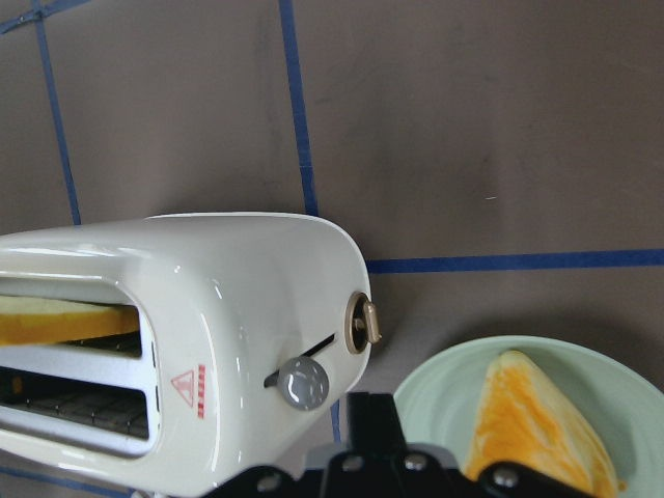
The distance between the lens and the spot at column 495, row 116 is 11.7 in.
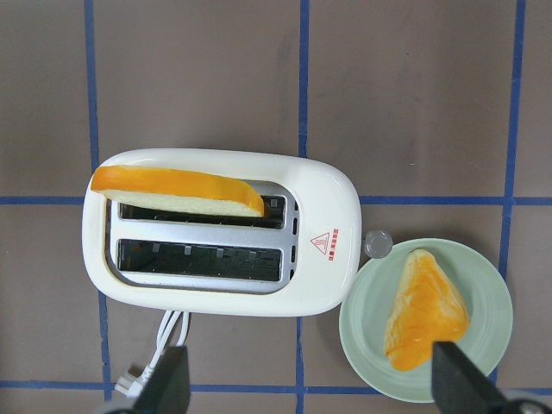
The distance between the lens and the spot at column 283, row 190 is 12.4 in.
